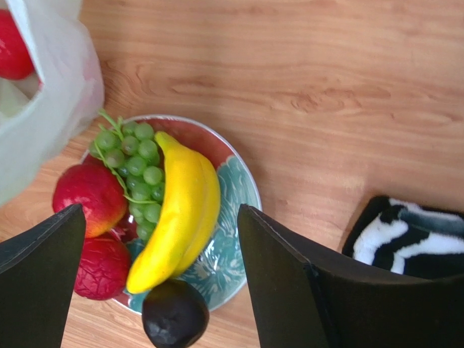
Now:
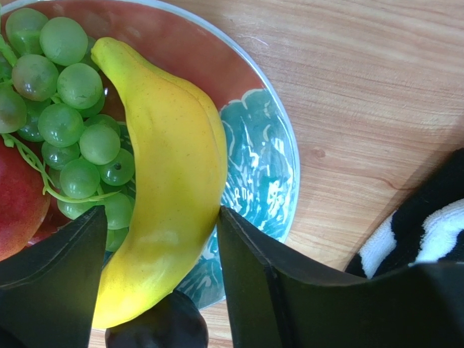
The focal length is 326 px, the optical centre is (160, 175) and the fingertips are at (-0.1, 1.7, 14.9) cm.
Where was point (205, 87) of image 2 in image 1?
[208, 156]
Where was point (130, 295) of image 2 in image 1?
[154, 255]
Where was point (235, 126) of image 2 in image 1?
[225, 178]
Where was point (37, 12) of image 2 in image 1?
[135, 122]
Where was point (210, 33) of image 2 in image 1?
[208, 131]
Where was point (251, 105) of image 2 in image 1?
[230, 165]
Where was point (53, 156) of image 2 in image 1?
[131, 183]
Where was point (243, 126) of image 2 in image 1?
[228, 177]
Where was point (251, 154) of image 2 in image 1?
[235, 194]
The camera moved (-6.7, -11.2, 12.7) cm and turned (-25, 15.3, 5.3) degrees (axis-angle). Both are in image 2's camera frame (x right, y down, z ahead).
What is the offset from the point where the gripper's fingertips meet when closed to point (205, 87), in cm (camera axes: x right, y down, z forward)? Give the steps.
Match in image 1: (208, 156)
Lens distortion: small
Corrected for the turn = (208, 156) rotated by (25, -15.3, -5.3) degrees = (110, -2)
Disparity in x = 110 - 205 = -95 px
Pixels from centre = 110 - 160 = -50 px
Depth = (focal length * move right - pixels from centre * move ahead) / disparity = (326 * (-6.7) - (-50) * 12.7) / (-95) = (-2184.2 - (-635)) / (-95) = -1549.2 / (-95) = 16.3 cm
Right of the camera = (x - centre x) * depth / focal length = (205 - 160) * 16.3 / 326 = 2.2 cm
Down from the camera = (y - centre y) * depth / focal length = (87 - 175) * 16.3 / 326 = -4.4 cm
Offset = (right, down, depth) - fingertips = (2.2, -4.4, 16.3) - (-0.1, 1.7, 14.9) = (2.3, -6.1, 1.4) cm
Is that point where the fingertips would close? no
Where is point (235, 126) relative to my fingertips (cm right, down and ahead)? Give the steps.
Match in image 1: (225, 178)
Lens distortion: small
Corrected for the turn = (225, 178) rotated by (25, -15.3, -5.3) degrees = (131, 25)
Disparity in x = 131 - 235 = -104 px
Pixels from centre = 131 - 160 = -29 px
Depth = (focal length * move right - pixels from centre * move ahead) / disparity = (326 * (-6.7) - (-29) * 12.7) / (-104) = (-2184.2 - (-368.3)) / (-104) = -1815.9 / (-104) = 17.5 cm
Right of the camera = (x - centre x) * depth / focal length = (235 - 160) * 17.5 / 326 = 4.0 cm
Down from the camera = (y - centre y) * depth / focal length = (126 - 175) * 17.5 / 326 = -2.6 cm
Offset = (right, down, depth) - fingertips = (4.0, -2.6, 17.5) - (-0.1, 1.7, 14.9) = (4.1, -4.3, 2.6) cm
Is that point where the fingertips would close? no
